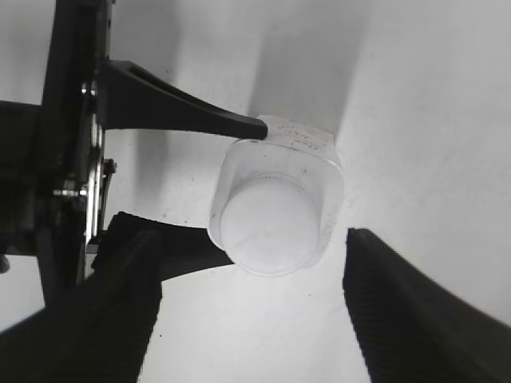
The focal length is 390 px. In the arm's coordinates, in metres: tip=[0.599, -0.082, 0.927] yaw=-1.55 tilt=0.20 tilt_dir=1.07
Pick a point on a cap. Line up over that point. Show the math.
Cap: at (267, 226)
Going straight down, the gripper lands at: (263, 228)
Offset right in the image ≈ 0.002 m
Offset up in the image ≈ 0.001 m
Image right, in the arm's axes = (cos(yaw), sin(yaw)) = (cos(-1.55), sin(-1.55)) = (0.021, -1.000)
Image up, in the arm's axes = (-sin(yaw), cos(yaw)) = (1.000, 0.021)
Move = offset right × image right + offset up × image up = 0.002 × (0.021, -1.000) + 0.001 × (1.000, 0.021) = (0.001, -0.002) m
New position = tip + move = (0.599, -0.082) + (0.001, -0.002) = (0.600, -0.084) m
Distance to move = √(0.001² + (-0.002)²) = 0.002 m
Lined up already (within 0.02 m)? 0.002 < 0.02, so yes
